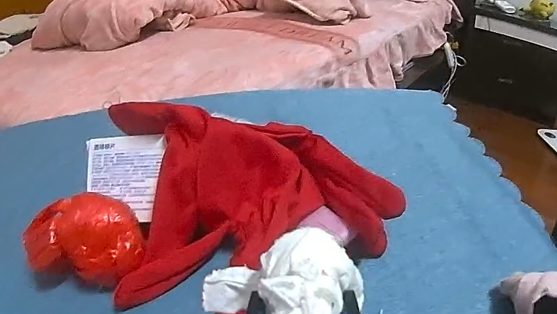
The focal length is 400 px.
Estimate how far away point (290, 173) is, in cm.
23.9
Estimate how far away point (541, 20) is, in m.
1.45
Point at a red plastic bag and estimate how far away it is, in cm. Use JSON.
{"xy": [86, 232], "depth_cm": 18.6}
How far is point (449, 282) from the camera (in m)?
0.22
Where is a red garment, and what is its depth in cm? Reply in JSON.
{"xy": [244, 183], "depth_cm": 23.0}
